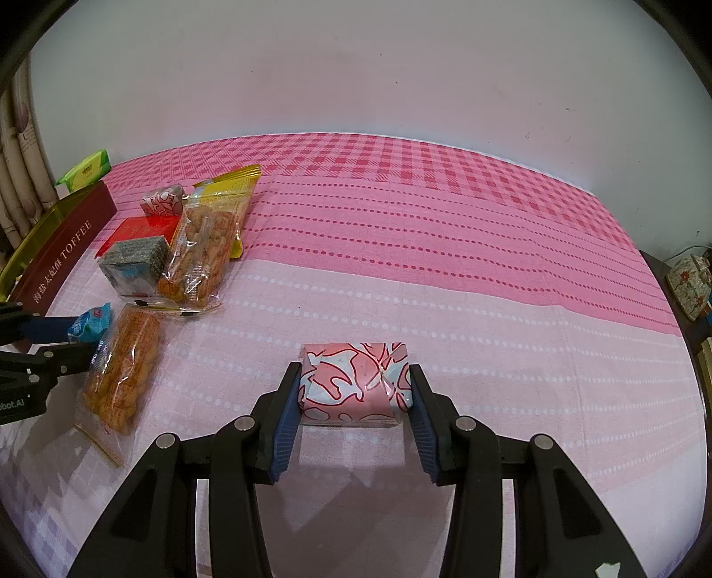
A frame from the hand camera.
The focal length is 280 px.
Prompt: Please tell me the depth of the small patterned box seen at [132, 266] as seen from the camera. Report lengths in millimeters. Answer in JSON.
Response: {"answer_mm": 131}

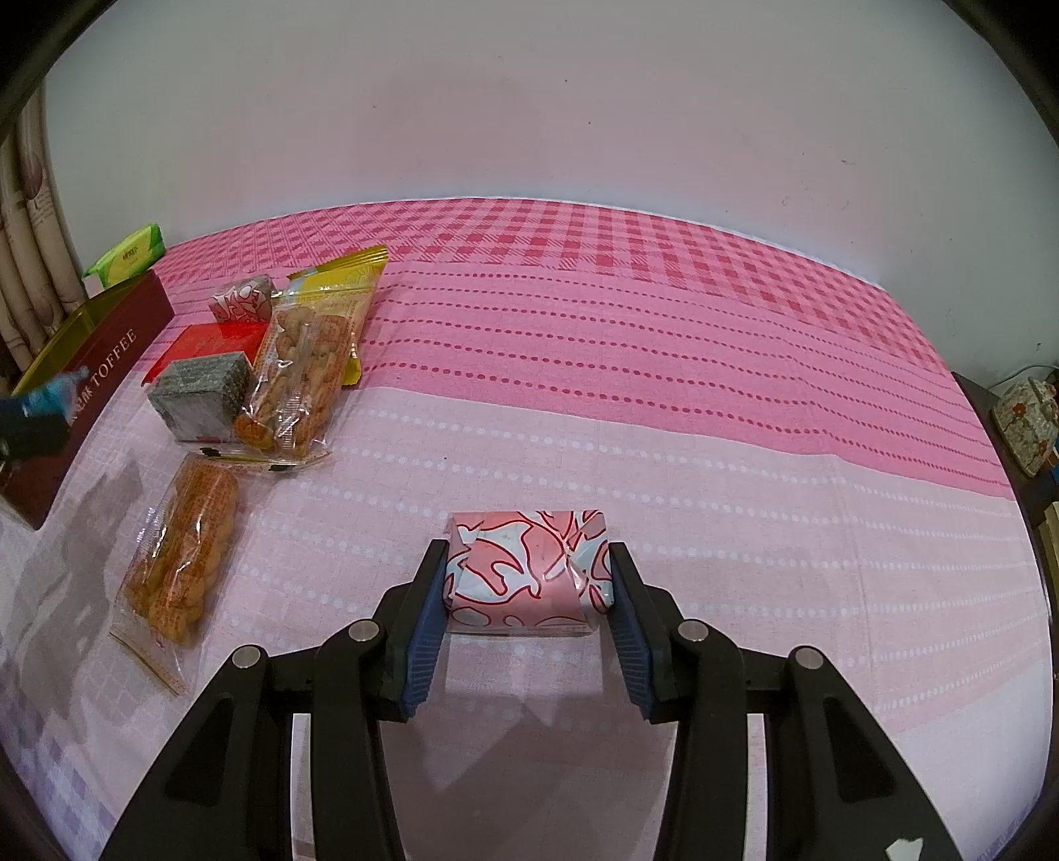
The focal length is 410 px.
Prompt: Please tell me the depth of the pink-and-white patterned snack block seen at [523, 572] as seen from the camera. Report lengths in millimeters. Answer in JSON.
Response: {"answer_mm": 100}

